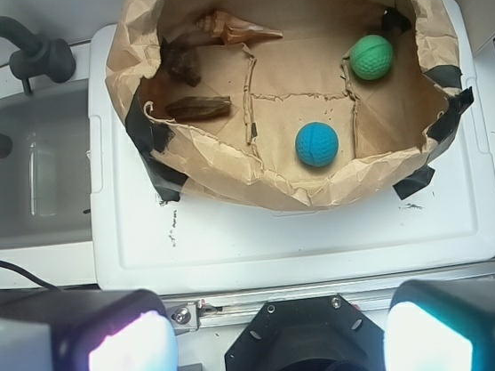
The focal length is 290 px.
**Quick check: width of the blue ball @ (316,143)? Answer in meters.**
Around 0.039 m, I'd say.

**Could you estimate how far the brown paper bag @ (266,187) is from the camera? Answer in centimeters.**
Estimated at 16.6 cm.

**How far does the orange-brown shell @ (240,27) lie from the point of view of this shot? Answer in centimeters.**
The orange-brown shell @ (240,27) sits about 28.5 cm away.

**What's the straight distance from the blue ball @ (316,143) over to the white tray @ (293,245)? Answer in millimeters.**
It's about 99 mm.

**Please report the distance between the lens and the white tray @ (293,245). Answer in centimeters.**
28.5 cm from the camera.

